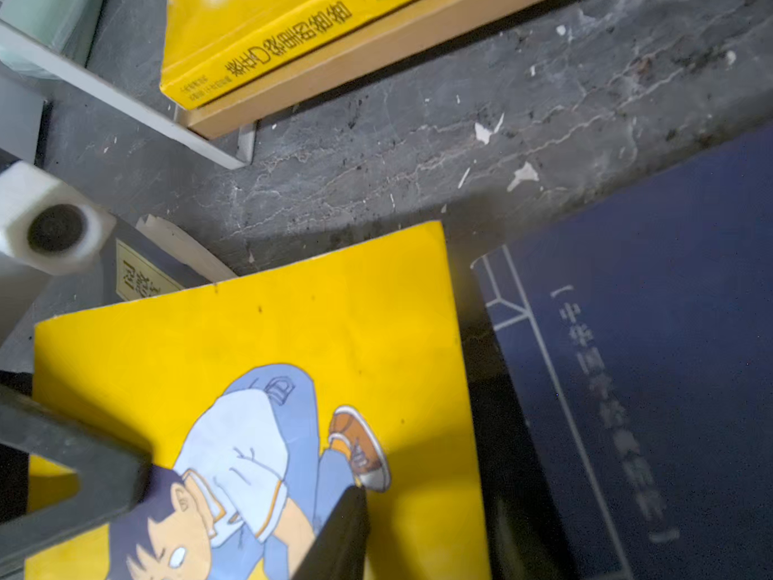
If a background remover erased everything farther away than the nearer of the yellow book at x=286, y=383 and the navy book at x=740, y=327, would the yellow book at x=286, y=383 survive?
no
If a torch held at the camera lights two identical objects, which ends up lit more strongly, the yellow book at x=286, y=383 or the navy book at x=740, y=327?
the navy book
